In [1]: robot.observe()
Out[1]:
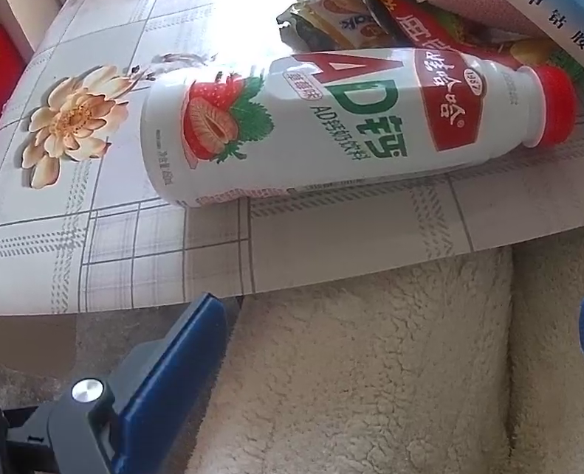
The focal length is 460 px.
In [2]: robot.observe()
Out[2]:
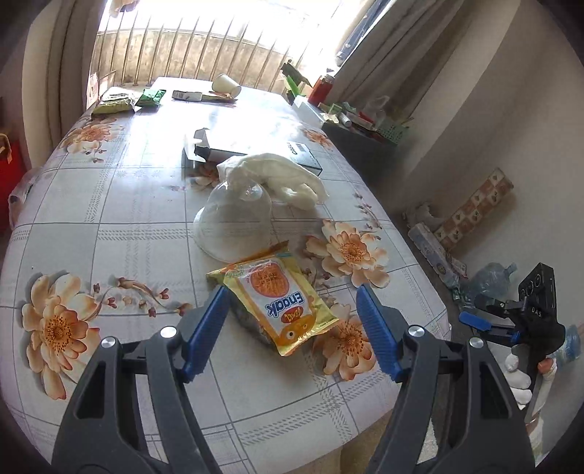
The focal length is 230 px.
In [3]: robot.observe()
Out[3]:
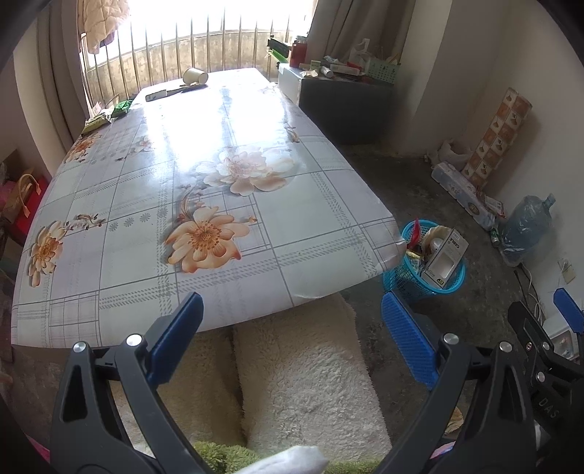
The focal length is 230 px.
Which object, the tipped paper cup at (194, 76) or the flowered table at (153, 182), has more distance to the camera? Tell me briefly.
The tipped paper cup is the farther one.
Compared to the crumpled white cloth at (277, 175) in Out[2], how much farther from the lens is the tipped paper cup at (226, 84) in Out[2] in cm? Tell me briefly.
Just about 35.1 cm.
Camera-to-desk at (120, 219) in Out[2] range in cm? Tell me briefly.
I'd estimate 18.2 cm.
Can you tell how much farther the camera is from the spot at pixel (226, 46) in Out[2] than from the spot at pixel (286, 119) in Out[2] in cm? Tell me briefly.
My estimate is 87.3 cm.
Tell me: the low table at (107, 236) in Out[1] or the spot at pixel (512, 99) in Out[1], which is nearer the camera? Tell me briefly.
The spot at pixel (512, 99) in Out[1].
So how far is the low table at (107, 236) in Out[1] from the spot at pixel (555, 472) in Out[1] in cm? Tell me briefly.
They're about 26.3 cm apart.
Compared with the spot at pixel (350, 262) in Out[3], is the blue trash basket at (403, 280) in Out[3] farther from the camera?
Yes
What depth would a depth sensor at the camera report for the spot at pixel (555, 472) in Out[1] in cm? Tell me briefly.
17.4 cm or so.
